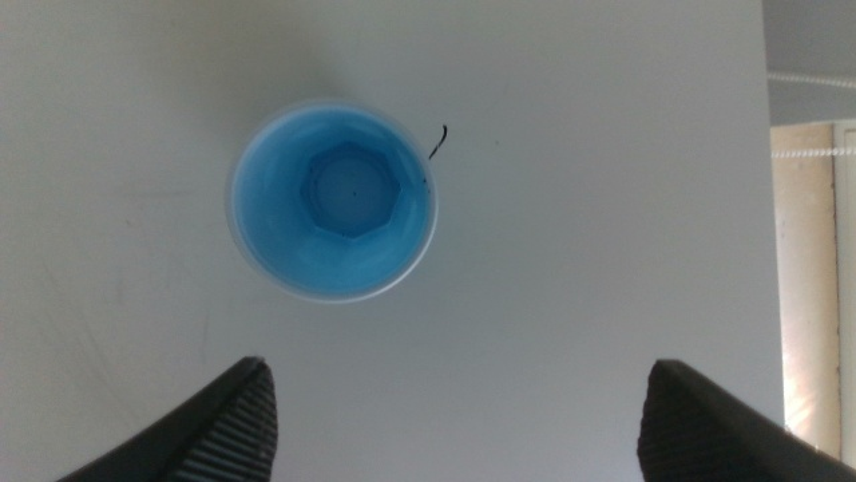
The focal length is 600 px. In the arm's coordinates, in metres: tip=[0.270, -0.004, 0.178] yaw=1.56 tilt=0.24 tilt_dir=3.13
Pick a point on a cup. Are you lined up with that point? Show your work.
Cup: at (335, 201)
Where the gripper would land: (442, 260)
Offset right in the image: about -0.052 m
Offset up in the image: about 0.028 m
Image right, in the arm's axes = (cos(yaw), sin(yaw)) = (cos(1.56), sin(1.56)) = (0.011, 1.000)
Image up, in the arm's axes = (-sin(yaw), cos(yaw)) = (-1.000, 0.011)
Move = offset right * image right + offset up * image up = -0.052 * (0.011, 1.000) + 0.028 * (-1.000, 0.011) = (-0.029, -0.052) m
Target = tip + move = (0.270, -0.004) + (-0.029, -0.052) = (0.241, -0.056) m
Distance to move = sqrt((-0.029)^2 + (-0.052)^2) = 0.060 m
Lined up (within 0.02 m)? 0.060 >= 0.02, so no
